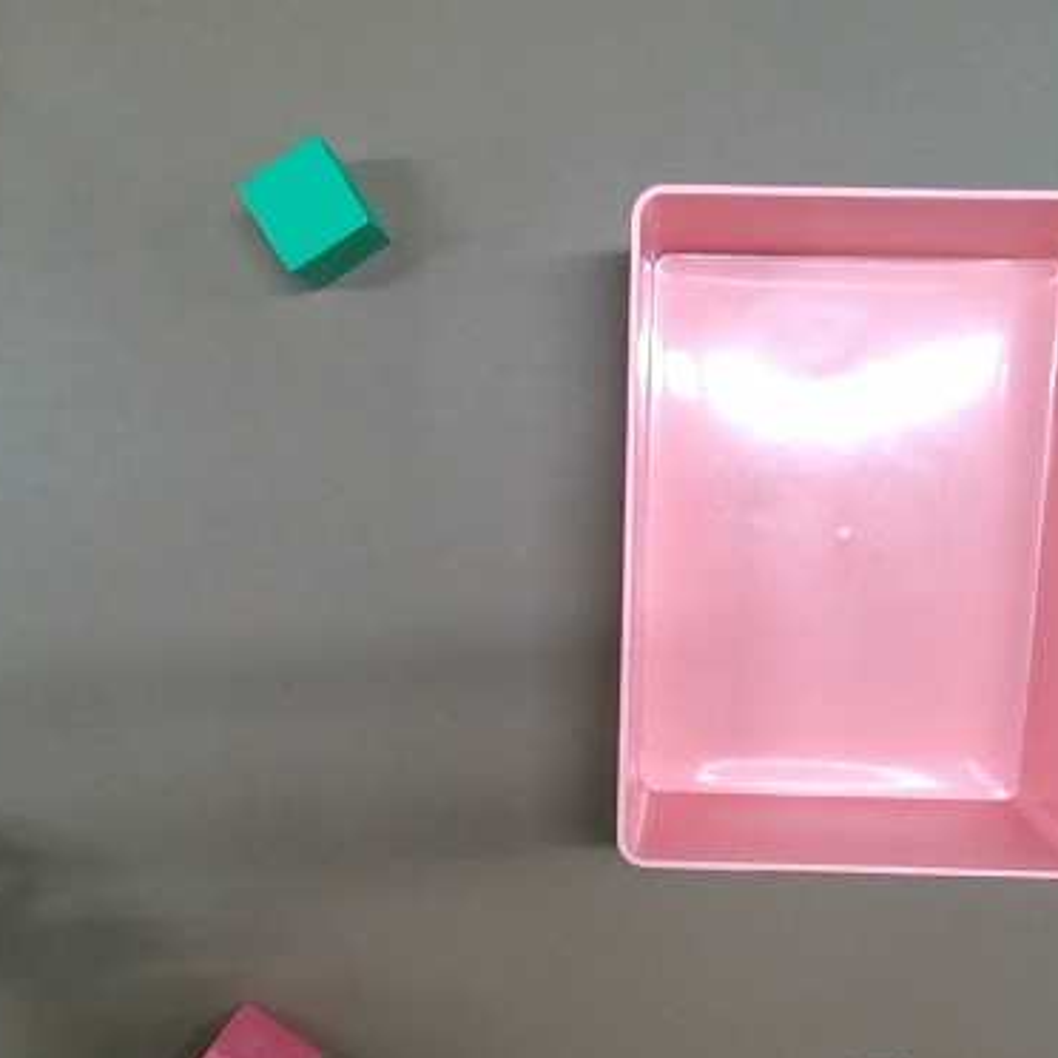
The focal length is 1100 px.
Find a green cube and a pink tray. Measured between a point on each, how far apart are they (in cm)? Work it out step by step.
Green cube: at (305, 206), depth ≈ 54.1 cm
Pink tray: at (894, 385), depth ≈ 59.3 cm
Offset across the image ≈ 31.3 cm
Depth offset = 59.3 - 54.1 = 5.2 cm
Total distance = √(offset across the image² + depth offset²) = √(31.3² + 5.2²) = 31.7 cm
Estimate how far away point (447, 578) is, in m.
0.62
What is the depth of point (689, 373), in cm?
59.7
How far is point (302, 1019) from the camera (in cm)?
68.4
